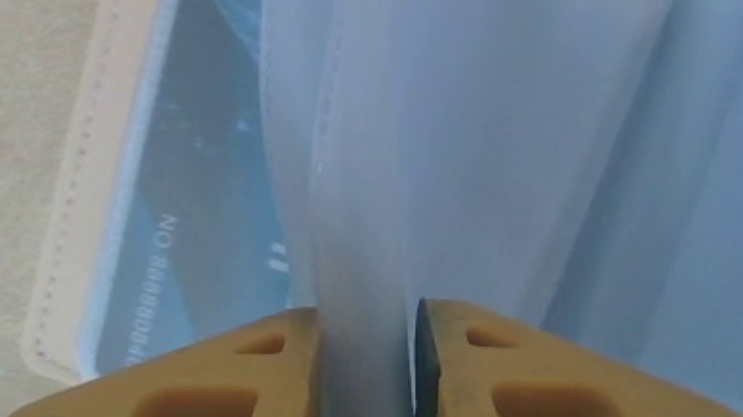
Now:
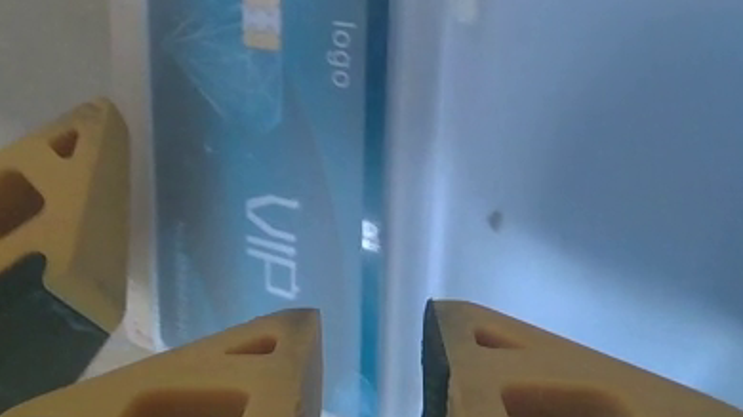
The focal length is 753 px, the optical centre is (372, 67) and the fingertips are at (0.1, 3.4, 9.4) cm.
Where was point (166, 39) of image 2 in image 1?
out of view
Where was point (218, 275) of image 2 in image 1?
[212, 288]
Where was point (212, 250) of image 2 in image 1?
[212, 255]
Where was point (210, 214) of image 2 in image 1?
[222, 209]
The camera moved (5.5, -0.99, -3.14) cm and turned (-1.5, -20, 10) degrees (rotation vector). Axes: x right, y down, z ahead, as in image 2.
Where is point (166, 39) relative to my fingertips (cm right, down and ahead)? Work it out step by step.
Match in image 1: out of view, so can't triangulate
Estimated depth ≈ 15.0 cm
Right of the camera = (x - centre x) · depth / focal length = (166 - 372) · 15.0 / 753 = -4.1 cm
Down from the camera = (y - centre y) · depth / focal length = (39 - 67) · 15.0 / 753 = -0.6 cm
Offset = (right, down, depth) - fingertips = (-4.1, -0.6, 15.0) - (0.1, 3.4, 9.4) = (-4.2, -4.0, 5.6) cm
Would closing now pinch that exact spot? no
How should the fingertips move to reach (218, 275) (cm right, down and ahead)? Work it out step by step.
Match in image 1: (212, 288)
Lens distortion: small
Corrected for the turn = (212, 288) rotated by (1.5, 20, -10) degrees = (516, 267)
Disparity in x = 516 - 218 = 298 px
Pixels from centre = 516 - 372 = 144 px
Depth = (focal length · move right - pixels from centre · move ahead) / disparity = (753 · 5.5 - 144 · (-3.14)) / 298 = (4141.5 - (-452.16)) / 298 = 4593.66 / 298 = 15.4 cm
Right of the camera = (x - centre x) · depth / focal length = (218 - 372) · 15.4 / 753 = -3.1 cm
Down from the camera = (y - centre y) · depth / focal length = (275 - 67) · 15.4 / 753 = 4.3 cm
Offset = (right, down, depth) - fingertips = (-3.1, 4.3, 15.4) - (0.1, 3.4, 9.4) = (-3.2, 0.9, 6.0) cm
Would closing now pinch that exact spot? no
